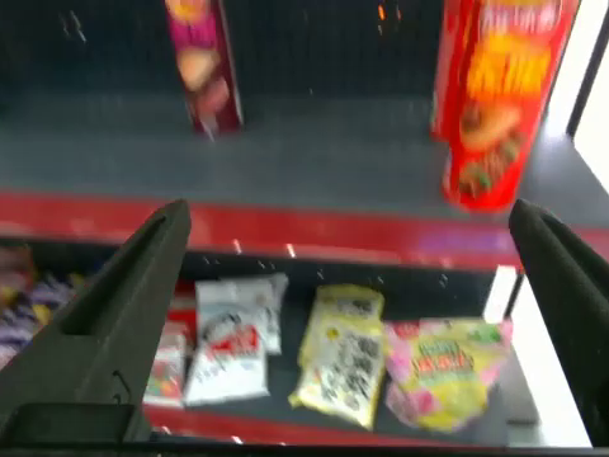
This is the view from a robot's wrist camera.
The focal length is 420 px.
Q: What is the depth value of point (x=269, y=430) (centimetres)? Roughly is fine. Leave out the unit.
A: 66
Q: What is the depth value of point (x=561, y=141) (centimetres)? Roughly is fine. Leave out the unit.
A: 45
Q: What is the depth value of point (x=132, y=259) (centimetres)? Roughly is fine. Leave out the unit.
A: 10
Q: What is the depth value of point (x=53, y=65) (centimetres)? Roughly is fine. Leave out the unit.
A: 69
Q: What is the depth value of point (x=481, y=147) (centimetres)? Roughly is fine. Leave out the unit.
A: 32
